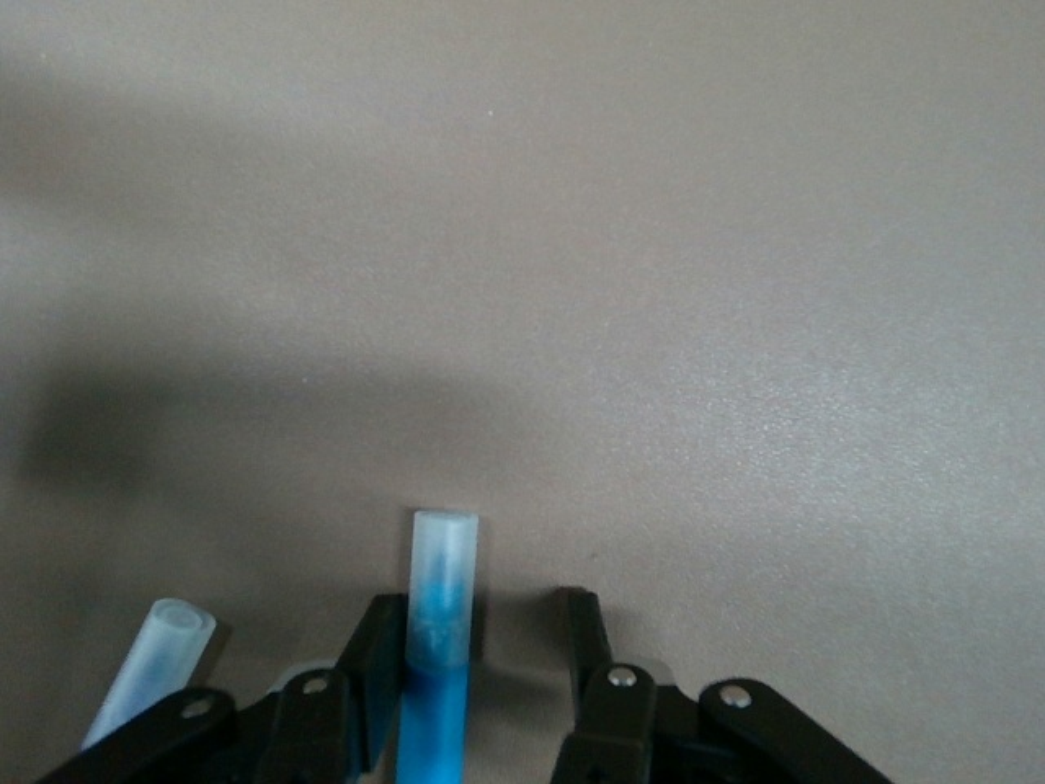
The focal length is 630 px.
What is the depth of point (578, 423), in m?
0.155
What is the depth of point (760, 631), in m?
0.153
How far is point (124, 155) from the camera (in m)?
0.160
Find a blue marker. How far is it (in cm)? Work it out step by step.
Location: (433, 709)
Edge pixels: (407, 646), (467, 650)
Size in pixels = √((467 − 407)² + (650 − 646)²) = 60 px
True size ≈ 1.4 cm
Depth = focal length × true size / size in pixels = 630 × 1.4 / 60 = 14.7 cm
